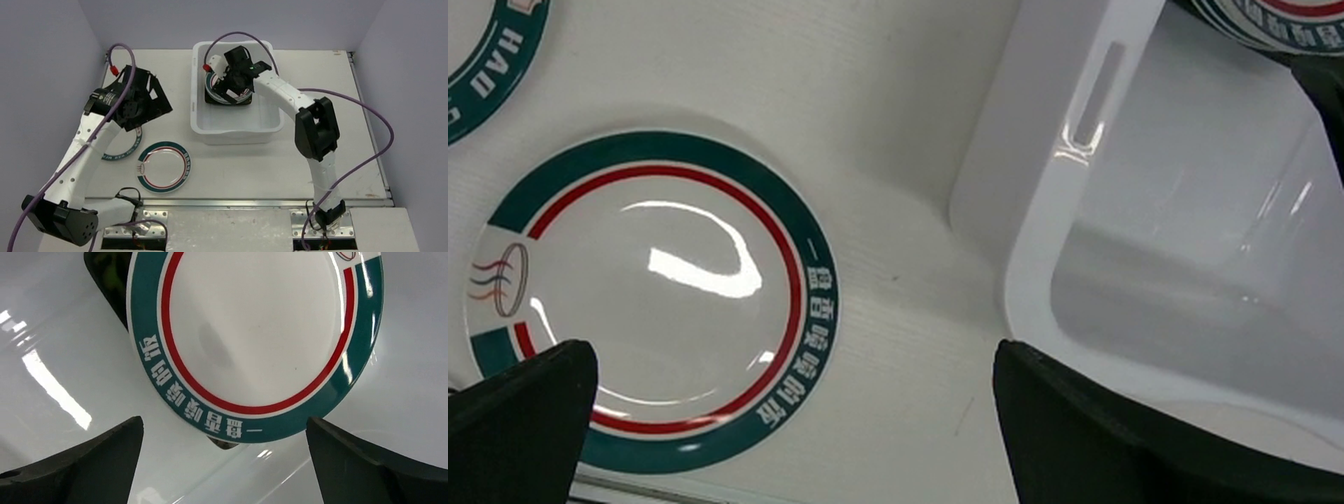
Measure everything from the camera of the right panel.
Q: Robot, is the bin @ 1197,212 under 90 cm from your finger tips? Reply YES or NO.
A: YES
